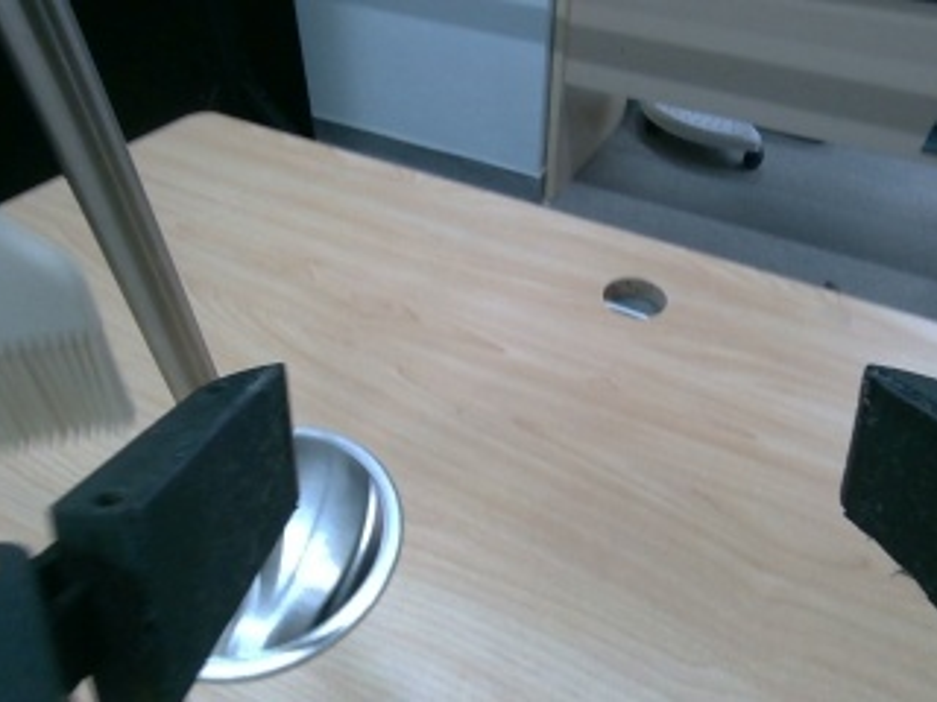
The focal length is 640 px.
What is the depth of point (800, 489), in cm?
37.5
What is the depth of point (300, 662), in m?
0.296
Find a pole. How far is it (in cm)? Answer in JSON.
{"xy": [115, 206], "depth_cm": 19.9}
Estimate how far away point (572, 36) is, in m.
1.472
